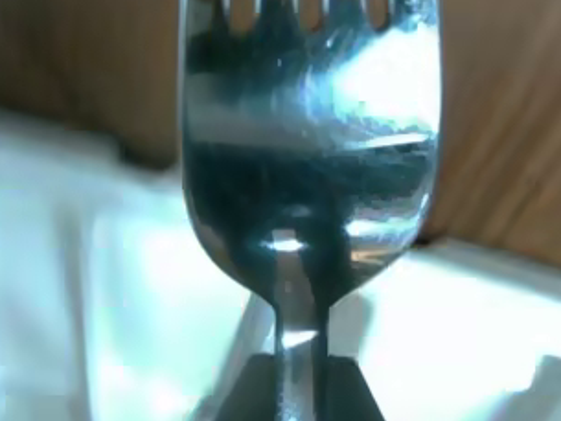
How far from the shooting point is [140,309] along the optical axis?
0.267m

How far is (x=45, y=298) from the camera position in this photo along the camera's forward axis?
312 millimetres

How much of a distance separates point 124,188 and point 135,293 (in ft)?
0.258

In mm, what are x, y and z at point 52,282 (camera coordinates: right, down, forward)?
(-113, 35, 302)

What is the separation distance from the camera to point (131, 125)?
23.3 cm

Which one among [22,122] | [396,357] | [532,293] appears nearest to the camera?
[532,293]

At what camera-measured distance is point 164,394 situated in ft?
1.116

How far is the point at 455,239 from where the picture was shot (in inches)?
8.92

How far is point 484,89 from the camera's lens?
188 millimetres

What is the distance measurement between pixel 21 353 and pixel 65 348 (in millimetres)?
36

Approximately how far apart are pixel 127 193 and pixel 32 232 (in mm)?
114

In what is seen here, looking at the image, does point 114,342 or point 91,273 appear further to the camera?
point 114,342

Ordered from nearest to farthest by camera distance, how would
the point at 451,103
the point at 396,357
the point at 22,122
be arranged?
the point at 451,103, the point at 22,122, the point at 396,357

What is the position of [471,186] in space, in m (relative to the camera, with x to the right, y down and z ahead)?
(0.069, -0.009, 0.211)

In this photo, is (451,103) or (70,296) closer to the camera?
(451,103)

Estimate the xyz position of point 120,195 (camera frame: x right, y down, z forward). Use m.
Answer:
(-0.051, -0.005, 0.193)

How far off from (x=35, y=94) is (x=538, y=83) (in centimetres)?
18.5

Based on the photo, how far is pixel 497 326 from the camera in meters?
0.183

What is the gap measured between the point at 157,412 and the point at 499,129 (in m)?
0.253

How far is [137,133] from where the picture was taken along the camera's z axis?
0.234 metres

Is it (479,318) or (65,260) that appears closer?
(479,318)

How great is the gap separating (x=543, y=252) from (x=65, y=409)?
0.973 ft

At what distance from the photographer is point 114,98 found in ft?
0.743
